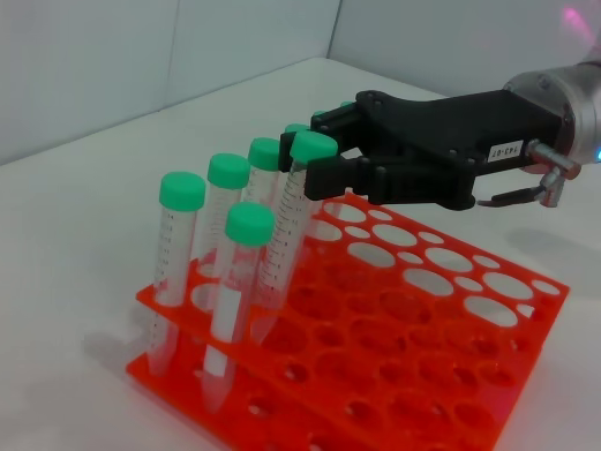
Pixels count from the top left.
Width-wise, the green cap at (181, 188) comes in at 1.9 centimetres.
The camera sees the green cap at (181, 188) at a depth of 30.5 centimetres.
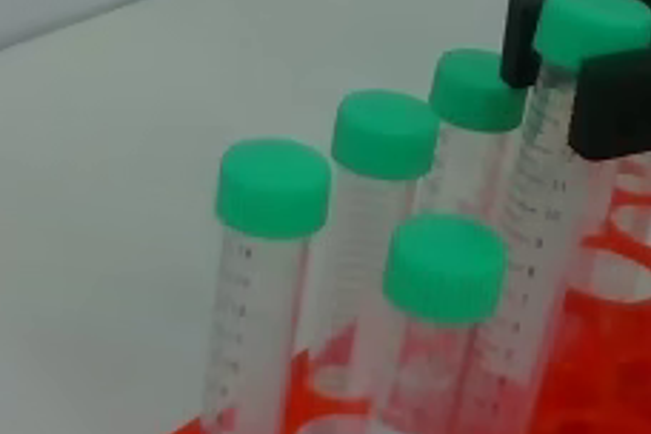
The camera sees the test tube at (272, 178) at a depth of 30.7 centimetres.
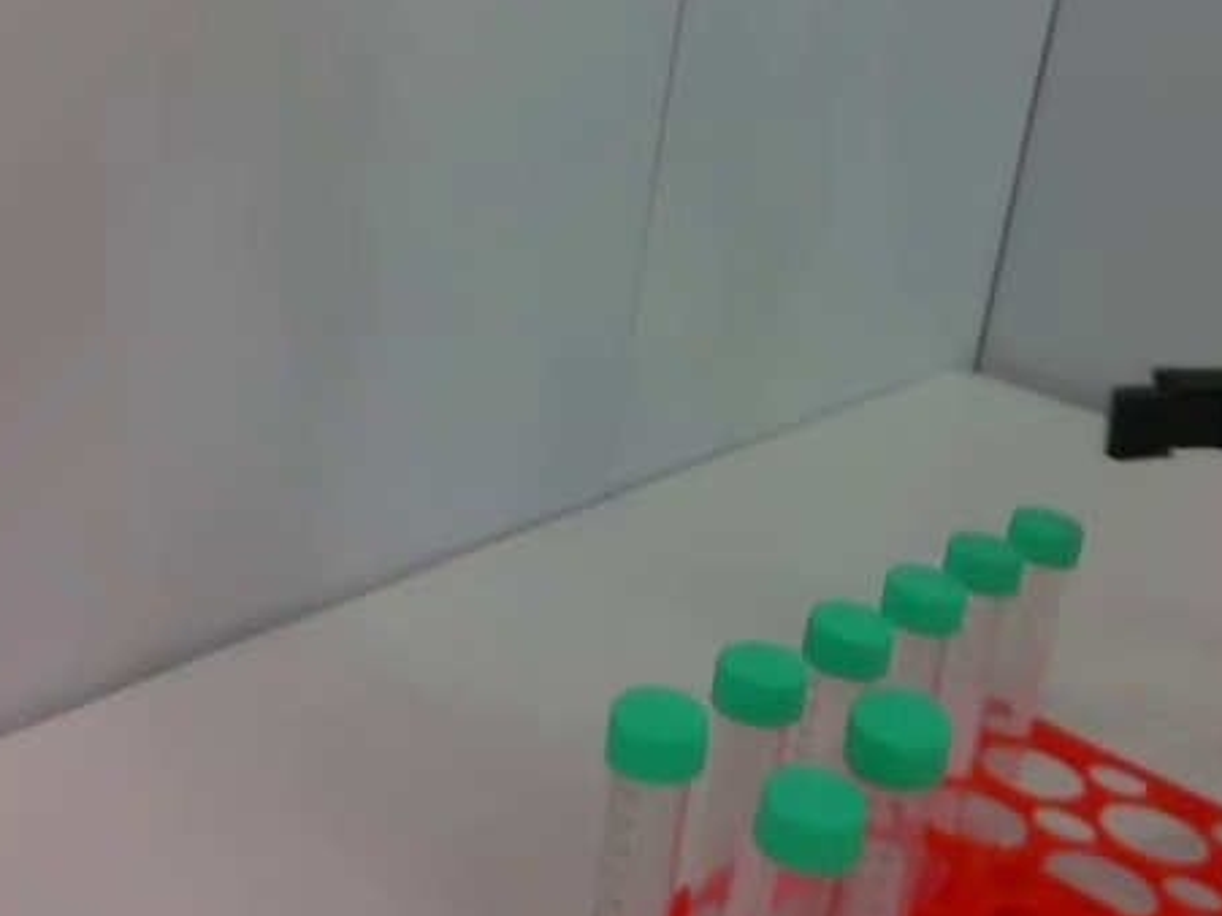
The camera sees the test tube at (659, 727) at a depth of 32.2 centimetres.
